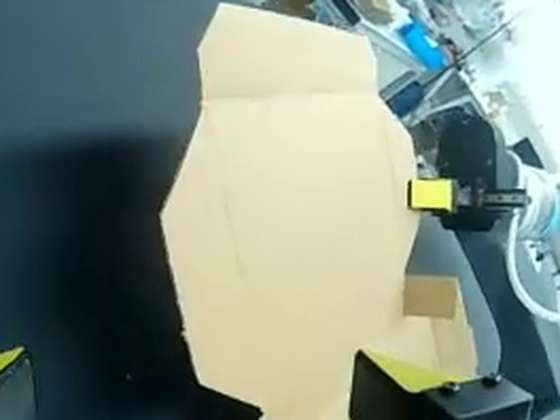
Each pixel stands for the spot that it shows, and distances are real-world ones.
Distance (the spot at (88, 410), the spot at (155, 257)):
4 inches.
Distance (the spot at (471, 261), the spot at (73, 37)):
45 inches.
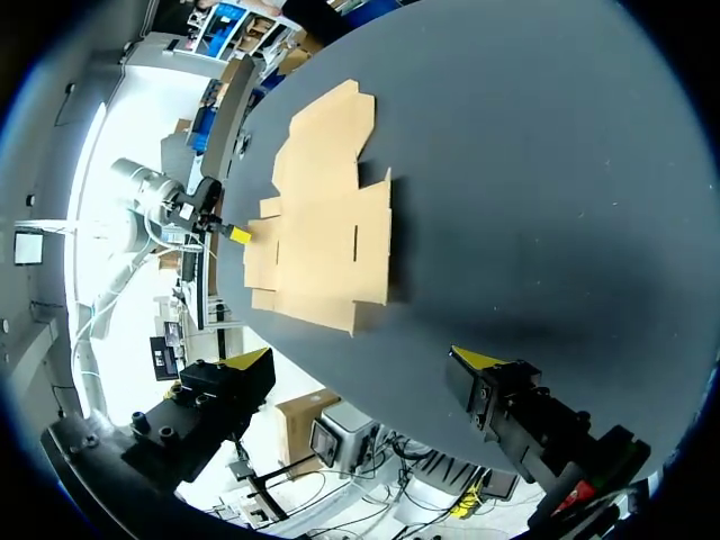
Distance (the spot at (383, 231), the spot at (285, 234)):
8 inches.
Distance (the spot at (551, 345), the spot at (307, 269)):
12 inches.
